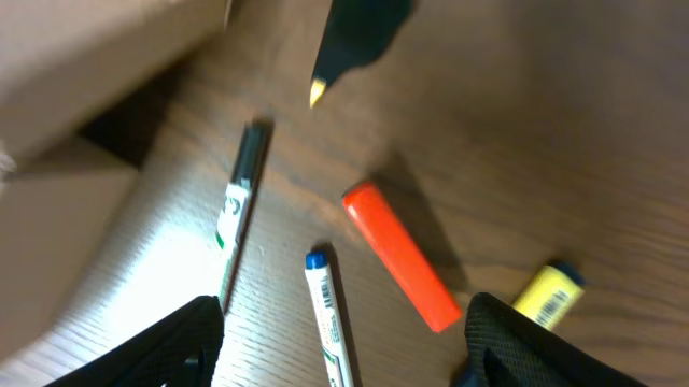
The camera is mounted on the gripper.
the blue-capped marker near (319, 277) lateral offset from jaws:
14 mm to the left
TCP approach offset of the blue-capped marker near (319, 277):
101 mm
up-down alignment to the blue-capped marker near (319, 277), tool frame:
66 mm down
